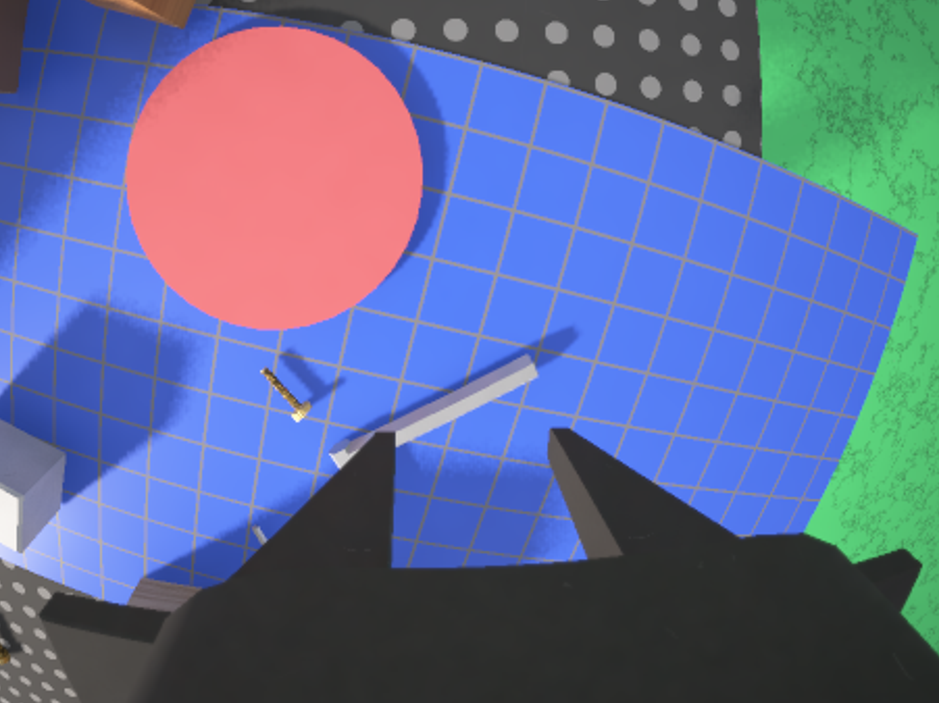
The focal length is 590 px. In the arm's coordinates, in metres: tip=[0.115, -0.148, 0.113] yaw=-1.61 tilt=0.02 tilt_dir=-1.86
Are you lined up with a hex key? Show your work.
Hex key: pixel (446, 406)
Spot straight below the gripper: (450, 357)
Error right in the picture ≈ -0.001 m
Error up in the picture ≈ -0.013 m
Picture right, in the arm's axes = (cos(yaw), sin(yaw)) = (cos(-1.61), sin(-1.61)) = (-0.039, -0.999)
Picture up, in the arm's axes = (-sin(yaw), cos(yaw)) = (0.999, -0.039)
Move = error right · picture right + error up · picture up = -0.001 · (-0.039, -0.999) + (-0.013) · (0.999, -0.039) = (-0.013, 0.002) m
Target = tip + move = (0.115, -0.148) + (-0.013, 0.002) = (0.102, -0.146) m
Length of the move = √((-0.013)² + 0.002²) = 0.013 m
Lined up (within 0.02 m)? 0.013 < 0.02, so yes
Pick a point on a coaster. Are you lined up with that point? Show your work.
Coaster: pixel (273, 177)
Spot straight below the gripper: (450, 357)
Error right in the picture ≈ -0.052 m
Error up in the picture ≈ 0.058 m
Picture right, in the arm's axes = (cos(yaw), sin(yaw)) = (cos(-1.61), sin(-1.61)) = (-0.039, -0.999)
Picture up, in the arm's axes = (-sin(yaw), cos(yaw)) = (0.999, -0.039)
Move = error right · picture right + error up · picture up = -0.052 · (-0.039, -0.999) + 0.058 · (0.999, -0.039) = (0.060, 0.050) m
Target = tip + move = (0.115, -0.148) + (0.060, 0.050) = (0.175, -0.098) m
Length of the move = √(0.060² + 0.050²) = 0.078 m
Lined up (within 0.02 m)? 0.078 ≥ 0.02, so no
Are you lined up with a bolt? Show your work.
Bolt: pixel (288, 396)
Spot straight below the gripper: (450, 357)
Error right in the picture ≈ -0.052 m
Error up in the picture ≈ -0.011 m
Picture right, in the arm's axes = (cos(yaw), sin(yaw)) = (cos(-1.61), sin(-1.61)) = (-0.039, -0.999)
Picture up, in the arm's axes = (-sin(yaw), cos(yaw)) = (0.999, -0.039)
Move = error right · picture right + error up · picture up = -0.052 · (-0.039, -0.999) + (-0.011) · (0.999, -0.039) = (-0.009, 0.052) m
Target = tip + move = (0.115, -0.148) + (-0.009, 0.052) = (0.106, -0.096) m
Length of the move = √((-0.009)² + 0.052²) = 0.053 m
Lined up (within 0.02 m)? 0.053 ≥ 0.02, so no
